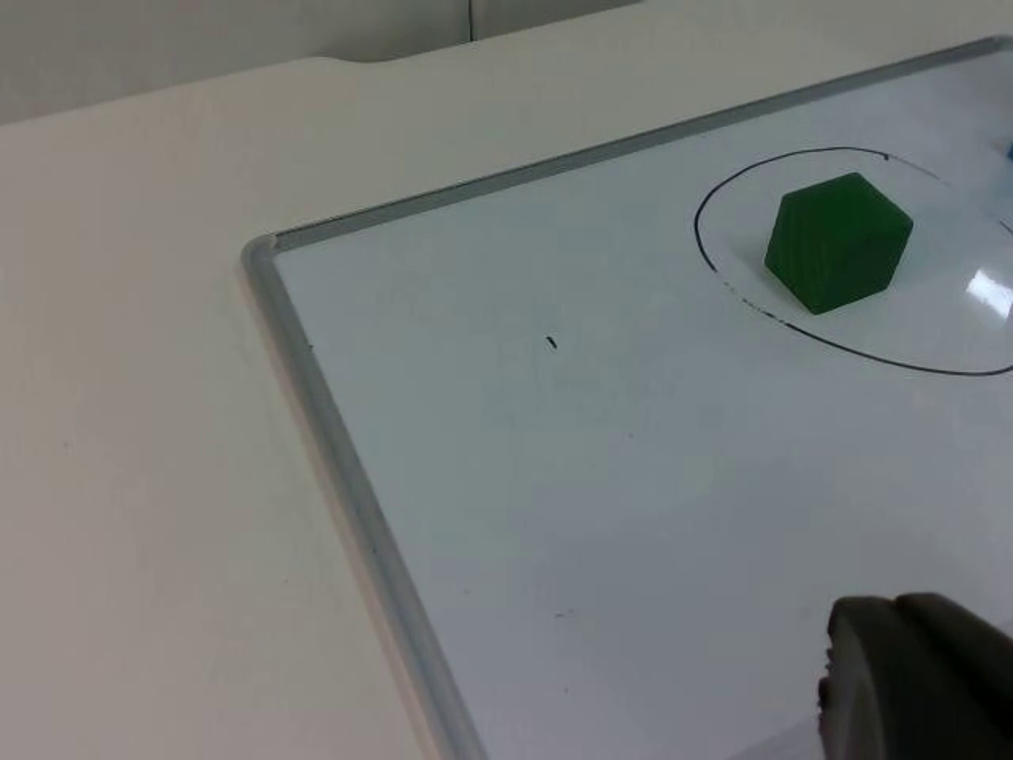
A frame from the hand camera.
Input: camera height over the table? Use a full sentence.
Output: The camera is 37.2 centimetres above the table.
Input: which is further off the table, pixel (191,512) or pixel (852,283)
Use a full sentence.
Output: The one that's higher is pixel (852,283).
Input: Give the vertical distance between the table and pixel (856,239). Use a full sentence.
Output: Pixel (856,239) is 5.4 centimetres above the table.
